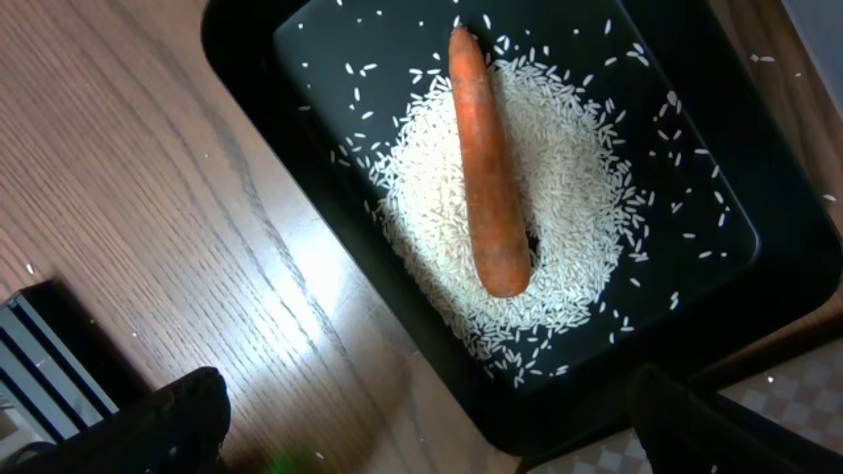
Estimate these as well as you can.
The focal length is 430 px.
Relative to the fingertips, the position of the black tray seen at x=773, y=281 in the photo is higher.
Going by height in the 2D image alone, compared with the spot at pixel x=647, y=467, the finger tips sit higher.
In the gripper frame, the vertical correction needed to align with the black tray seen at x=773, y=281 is 43 mm down.
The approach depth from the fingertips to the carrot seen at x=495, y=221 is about 118 mm.
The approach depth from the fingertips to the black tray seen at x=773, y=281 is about 114 mm.
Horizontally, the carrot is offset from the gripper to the right.
